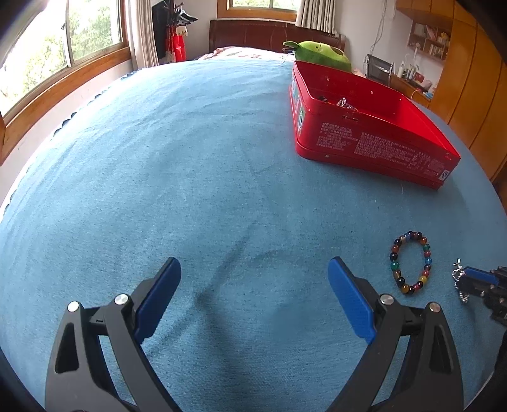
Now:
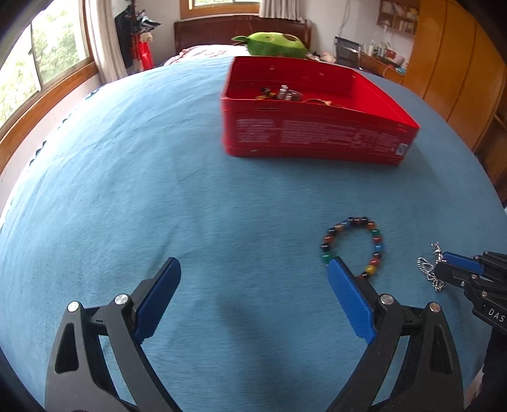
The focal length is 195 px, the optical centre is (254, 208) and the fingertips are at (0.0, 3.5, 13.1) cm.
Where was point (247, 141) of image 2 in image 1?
[324, 145]
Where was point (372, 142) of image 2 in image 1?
[424, 166]
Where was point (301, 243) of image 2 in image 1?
[373, 251]
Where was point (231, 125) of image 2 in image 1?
[313, 127]
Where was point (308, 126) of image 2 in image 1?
[378, 142]
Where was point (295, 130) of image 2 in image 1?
[367, 143]
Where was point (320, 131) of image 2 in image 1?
[387, 148]
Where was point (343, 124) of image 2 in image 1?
[406, 145]
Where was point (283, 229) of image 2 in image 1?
[360, 236]
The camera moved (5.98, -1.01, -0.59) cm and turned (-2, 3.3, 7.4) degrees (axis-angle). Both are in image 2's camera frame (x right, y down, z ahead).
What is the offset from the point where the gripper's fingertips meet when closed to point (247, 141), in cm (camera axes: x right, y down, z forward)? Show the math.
In image 1: (324, 145)
Lens distortion: too large to triangulate
Depth by eye ≈ 19.5 cm
Right of the camera ≈ -0.8 cm
Down from the camera ≈ -7.0 cm
From the fingertips = (right, down, depth) - fingertips = (-0.8, -7.0, 19.5) - (0.0, 3.5, 13.1) = (-0.8, -10.5, 6.4) cm
If I closed now, would that point be between the fingertips? no
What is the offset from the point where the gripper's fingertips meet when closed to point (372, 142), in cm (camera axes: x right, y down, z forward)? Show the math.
In image 1: (424, 166)
Lens distortion: too large to triangulate
Depth by eye ≈ 19.1 cm
Right of the camera ≈ 14.0 cm
Down from the camera ≈ -7.8 cm
From the fingertips = (right, down, depth) - fingertips = (14.0, -7.8, 19.1) - (0.0, 3.5, 13.1) = (14.0, -11.3, 6.0) cm
If I closed now, would that point be between the fingertips? no
